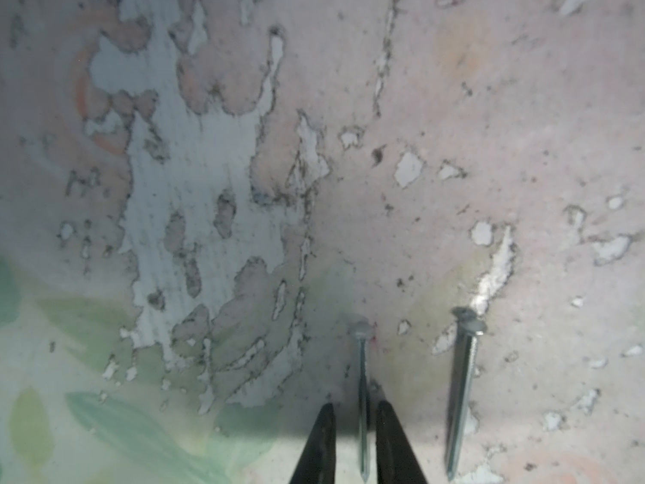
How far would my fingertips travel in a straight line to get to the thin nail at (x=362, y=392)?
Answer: About 0.3in from the thin nail at (x=362, y=392).
